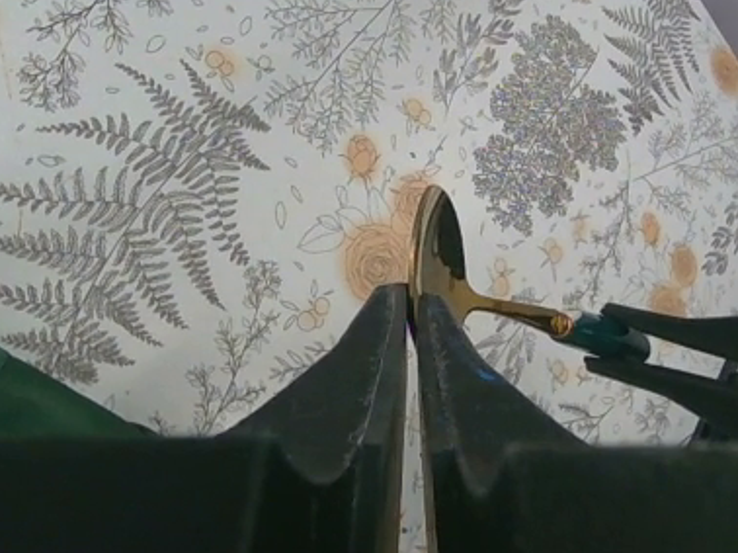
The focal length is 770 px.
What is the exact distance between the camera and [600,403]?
0.446 meters

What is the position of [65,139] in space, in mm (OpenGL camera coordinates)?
(-120, 54, -307)

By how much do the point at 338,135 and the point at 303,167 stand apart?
0.026 meters

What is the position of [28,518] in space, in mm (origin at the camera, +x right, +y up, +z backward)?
(-14, -10, -33)

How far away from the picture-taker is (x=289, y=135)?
0.359 m

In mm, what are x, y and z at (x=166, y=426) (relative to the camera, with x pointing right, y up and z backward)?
(-80, -59, -315)

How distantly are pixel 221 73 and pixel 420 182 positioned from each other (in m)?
0.115

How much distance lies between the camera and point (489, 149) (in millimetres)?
424

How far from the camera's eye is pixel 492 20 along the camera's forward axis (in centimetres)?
43.9

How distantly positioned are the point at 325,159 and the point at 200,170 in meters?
0.063

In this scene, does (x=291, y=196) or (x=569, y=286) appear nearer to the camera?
(x=291, y=196)

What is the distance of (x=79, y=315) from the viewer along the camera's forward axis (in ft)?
0.991

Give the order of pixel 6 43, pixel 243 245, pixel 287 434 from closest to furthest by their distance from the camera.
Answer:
pixel 287 434 → pixel 6 43 → pixel 243 245

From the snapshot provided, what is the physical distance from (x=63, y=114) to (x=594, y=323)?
0.718ft

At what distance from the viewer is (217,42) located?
34.6cm

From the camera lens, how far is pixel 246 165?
1.137 feet

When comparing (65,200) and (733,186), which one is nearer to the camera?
(65,200)

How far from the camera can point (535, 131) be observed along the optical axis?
44.6 centimetres

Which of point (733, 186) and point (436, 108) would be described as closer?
point (436, 108)

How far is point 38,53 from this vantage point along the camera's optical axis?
0.304 meters

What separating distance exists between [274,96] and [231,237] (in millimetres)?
71

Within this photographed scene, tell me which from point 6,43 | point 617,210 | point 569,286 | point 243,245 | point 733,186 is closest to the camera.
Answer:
point 6,43

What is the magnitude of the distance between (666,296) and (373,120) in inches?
9.34
